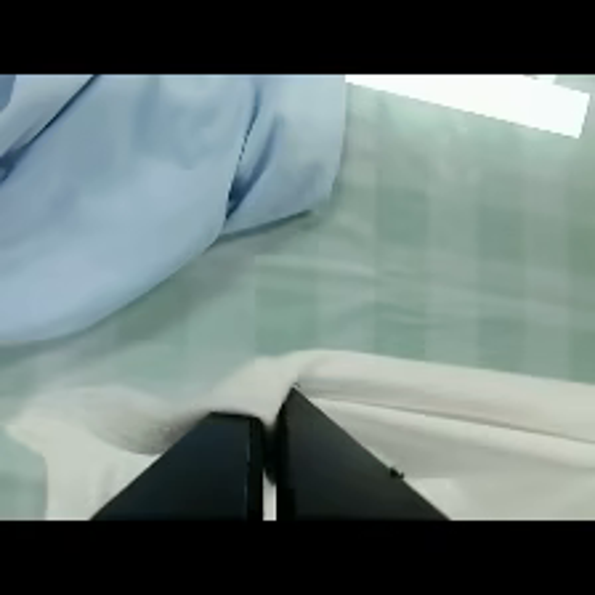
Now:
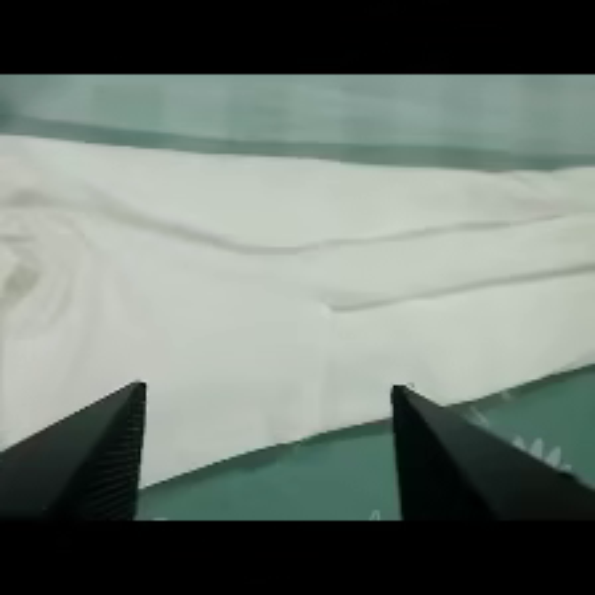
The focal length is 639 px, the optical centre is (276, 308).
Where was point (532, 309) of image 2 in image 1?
out of view
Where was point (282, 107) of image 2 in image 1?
[455, 320]
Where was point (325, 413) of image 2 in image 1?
out of view
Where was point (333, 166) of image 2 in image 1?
[499, 375]
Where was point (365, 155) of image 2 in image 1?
[529, 366]
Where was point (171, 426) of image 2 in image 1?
out of view
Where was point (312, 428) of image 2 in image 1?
out of view
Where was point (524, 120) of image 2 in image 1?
out of view
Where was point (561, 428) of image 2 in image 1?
out of view
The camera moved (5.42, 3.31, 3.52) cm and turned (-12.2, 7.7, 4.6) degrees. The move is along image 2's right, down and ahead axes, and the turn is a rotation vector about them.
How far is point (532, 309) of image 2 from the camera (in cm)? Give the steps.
Same point in image 1: out of view, so can't triangulate
Estimated depth ≈ 48.1 cm
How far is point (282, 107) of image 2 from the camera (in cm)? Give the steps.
Same point in image 1: (455, 320)
Lens distortion: small
With the camera's turn undone = (455, 320) rotated by (12.2, -7.7, -4.6) degrees = (363, 173)
Shift in x = 363 - 282 = 81 px
Pixels from centre = 363 - 276 = 87 px
Depth = (focal length * move right - pixels from centre * move ahead) / shift = (639 * 5.42 - 87 * 3.52) / 81 = (3463.38 - 306.24) / 81 = 3157.14 / 81 = 39.0 cm
